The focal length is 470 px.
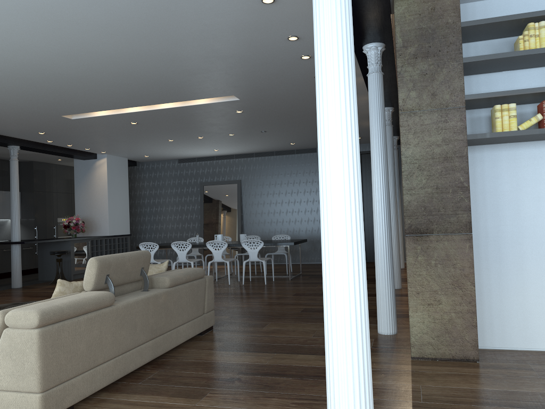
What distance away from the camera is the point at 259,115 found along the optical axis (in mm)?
8219

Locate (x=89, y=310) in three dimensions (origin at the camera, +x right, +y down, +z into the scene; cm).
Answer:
(-124, 71, 319)

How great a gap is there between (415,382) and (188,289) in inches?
89.5

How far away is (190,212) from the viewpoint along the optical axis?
13251mm

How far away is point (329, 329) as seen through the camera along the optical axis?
186 cm

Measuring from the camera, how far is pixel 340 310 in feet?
6.01

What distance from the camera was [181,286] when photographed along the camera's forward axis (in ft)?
14.7

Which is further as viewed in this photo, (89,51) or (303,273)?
(303,273)

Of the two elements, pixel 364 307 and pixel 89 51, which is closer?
pixel 364 307

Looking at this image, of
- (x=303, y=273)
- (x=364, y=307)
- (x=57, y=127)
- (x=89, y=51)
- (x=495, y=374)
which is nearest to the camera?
(x=364, y=307)

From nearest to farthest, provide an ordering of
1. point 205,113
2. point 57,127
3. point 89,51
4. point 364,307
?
point 364,307 → point 89,51 → point 205,113 → point 57,127

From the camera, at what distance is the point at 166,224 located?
13445 millimetres

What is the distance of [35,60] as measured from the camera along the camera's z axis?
5.11 m

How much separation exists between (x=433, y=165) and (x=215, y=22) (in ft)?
7.62

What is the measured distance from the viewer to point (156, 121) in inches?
330

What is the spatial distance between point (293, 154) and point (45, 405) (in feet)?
33.9

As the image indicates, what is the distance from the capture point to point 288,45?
4969mm

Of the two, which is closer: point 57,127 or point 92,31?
point 92,31

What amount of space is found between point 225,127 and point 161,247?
9.20 ft

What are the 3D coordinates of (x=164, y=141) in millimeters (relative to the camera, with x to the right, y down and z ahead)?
(-2396, -1390, 10493)

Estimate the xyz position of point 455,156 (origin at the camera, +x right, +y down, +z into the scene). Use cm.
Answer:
(145, -38, 374)

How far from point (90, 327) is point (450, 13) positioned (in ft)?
11.8

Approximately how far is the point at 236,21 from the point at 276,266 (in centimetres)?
818
